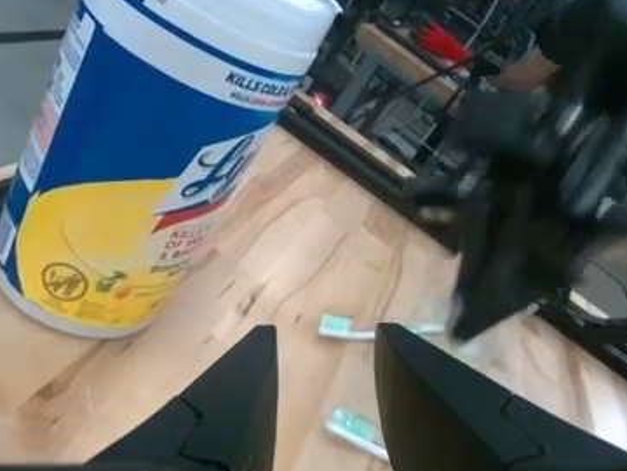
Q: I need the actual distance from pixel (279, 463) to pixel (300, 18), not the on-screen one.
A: 0.242 meters.
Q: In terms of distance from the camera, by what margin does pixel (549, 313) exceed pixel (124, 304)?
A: 0.435 meters.
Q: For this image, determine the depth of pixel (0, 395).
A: 0.262 meters.
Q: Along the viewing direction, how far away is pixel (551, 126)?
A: 0.304 meters.
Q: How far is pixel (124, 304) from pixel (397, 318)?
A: 0.296 meters.
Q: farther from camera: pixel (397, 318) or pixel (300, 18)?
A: Pixel (397, 318).
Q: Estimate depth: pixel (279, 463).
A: 0.328 meters.
